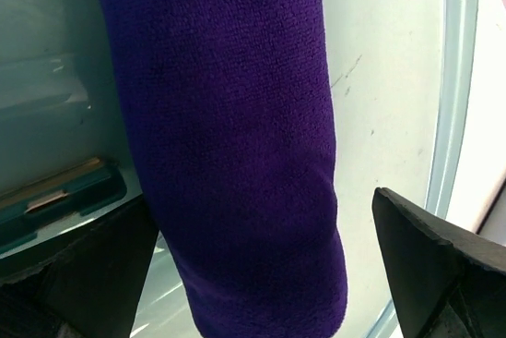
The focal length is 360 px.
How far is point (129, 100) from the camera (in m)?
0.106
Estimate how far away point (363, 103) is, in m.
0.258
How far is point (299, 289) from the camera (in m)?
0.130
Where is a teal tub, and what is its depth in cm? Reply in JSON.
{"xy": [457, 47], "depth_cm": 31.3}
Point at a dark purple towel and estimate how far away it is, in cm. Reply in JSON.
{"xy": [227, 112], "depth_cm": 10.7}
